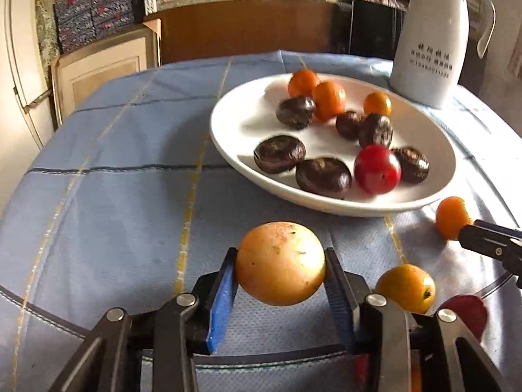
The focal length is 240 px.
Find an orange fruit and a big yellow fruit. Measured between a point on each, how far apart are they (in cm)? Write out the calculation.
Orange fruit: at (453, 217), depth ≈ 15.7 cm
Big yellow fruit: at (280, 259), depth ≈ 9.9 cm
Offset in the image plane ≈ 13.8 cm
Depth offset = 15.7 - 9.9 = 5.8 cm
Total distance = √(offset in the image plane² + depth offset²) = √(13.8² + 5.8²) = 15.0 cm
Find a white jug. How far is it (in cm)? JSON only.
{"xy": [435, 30], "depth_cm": 27.9}
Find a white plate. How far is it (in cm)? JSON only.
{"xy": [243, 119], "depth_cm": 25.9}
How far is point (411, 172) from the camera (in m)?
0.19
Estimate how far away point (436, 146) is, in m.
0.23
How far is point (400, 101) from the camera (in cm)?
28.4
